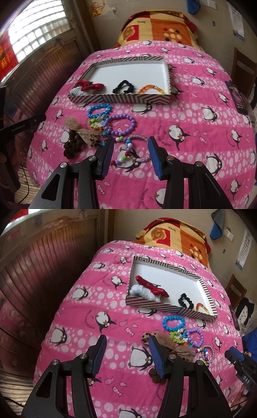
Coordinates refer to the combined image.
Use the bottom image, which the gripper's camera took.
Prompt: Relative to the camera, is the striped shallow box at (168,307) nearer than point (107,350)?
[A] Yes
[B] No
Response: B

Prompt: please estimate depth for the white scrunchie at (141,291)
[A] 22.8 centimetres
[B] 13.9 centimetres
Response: A

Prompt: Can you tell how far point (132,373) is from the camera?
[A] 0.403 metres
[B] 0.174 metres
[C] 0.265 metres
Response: B

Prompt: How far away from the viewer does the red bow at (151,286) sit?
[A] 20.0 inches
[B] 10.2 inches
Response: B

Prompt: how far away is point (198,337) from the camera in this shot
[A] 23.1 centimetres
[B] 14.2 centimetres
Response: A

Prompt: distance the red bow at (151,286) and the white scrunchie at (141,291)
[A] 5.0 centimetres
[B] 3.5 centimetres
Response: A

